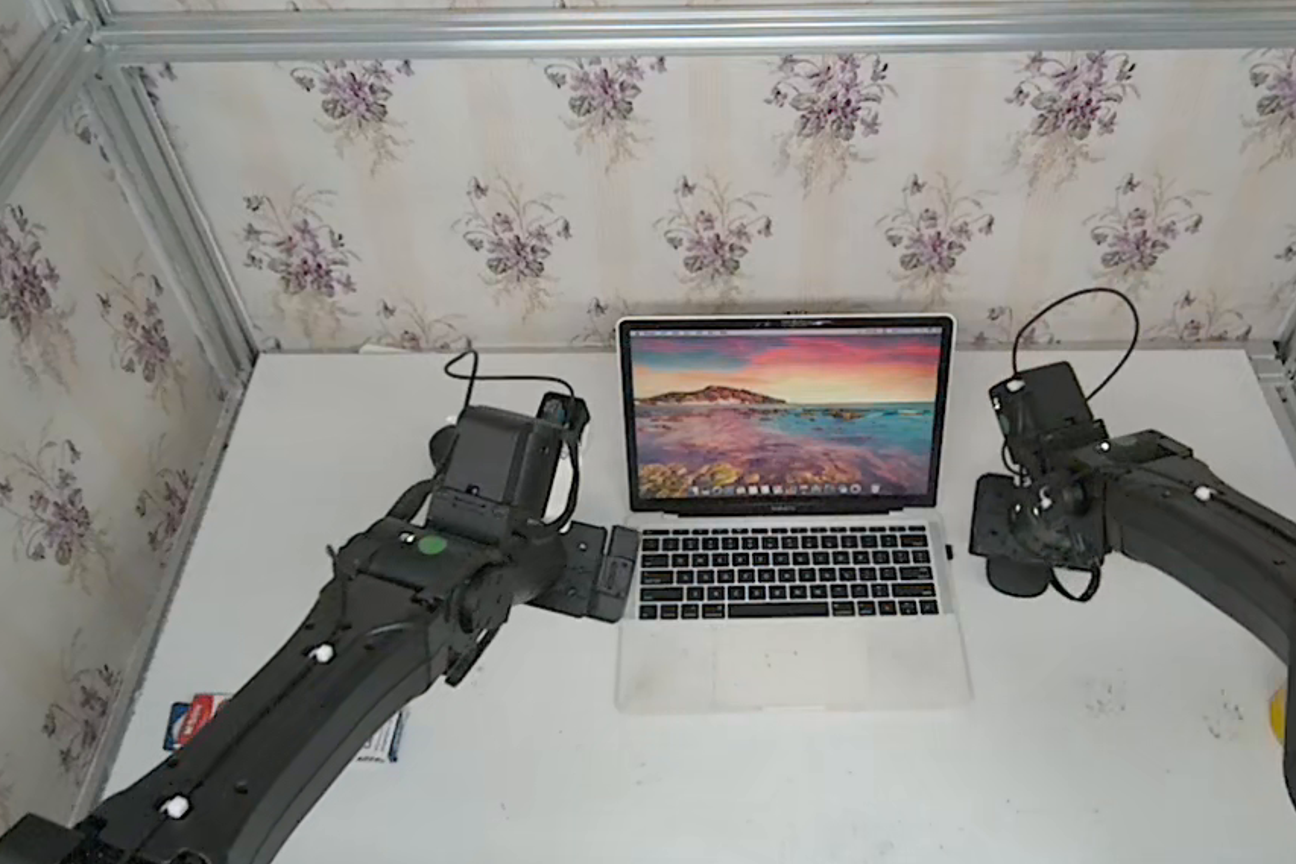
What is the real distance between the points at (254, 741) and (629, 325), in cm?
57.2
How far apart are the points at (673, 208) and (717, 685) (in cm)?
49.1
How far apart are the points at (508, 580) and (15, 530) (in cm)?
52.3
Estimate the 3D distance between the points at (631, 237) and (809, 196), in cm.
19.0
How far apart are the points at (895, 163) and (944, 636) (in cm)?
46.9
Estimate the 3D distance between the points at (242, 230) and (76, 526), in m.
0.35
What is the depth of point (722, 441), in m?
1.04
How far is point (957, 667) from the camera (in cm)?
98.0
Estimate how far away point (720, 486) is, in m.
1.06
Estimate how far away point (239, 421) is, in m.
1.16
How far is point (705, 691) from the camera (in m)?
0.96
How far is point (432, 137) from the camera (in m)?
1.08
